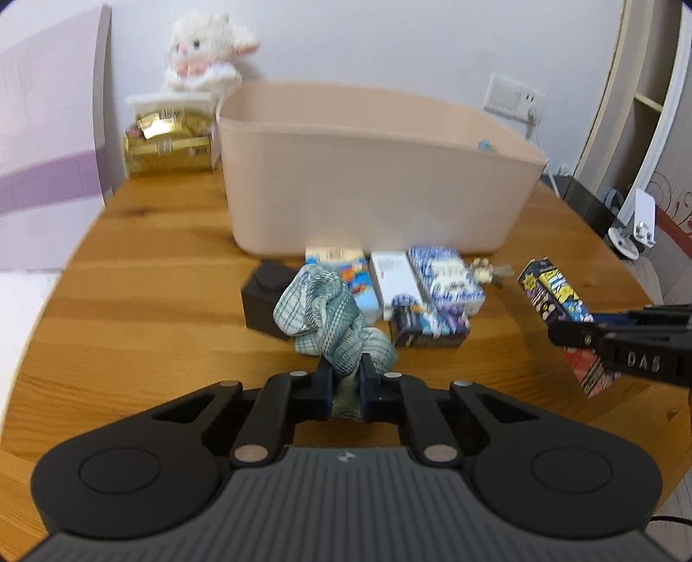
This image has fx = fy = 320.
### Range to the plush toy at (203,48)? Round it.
about 0.36 m

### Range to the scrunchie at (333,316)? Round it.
about 0.14 m

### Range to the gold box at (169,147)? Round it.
about 0.35 m

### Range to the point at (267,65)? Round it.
about 0.49 m

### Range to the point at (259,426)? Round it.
about 0.07 m

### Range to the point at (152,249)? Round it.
about 0.27 m

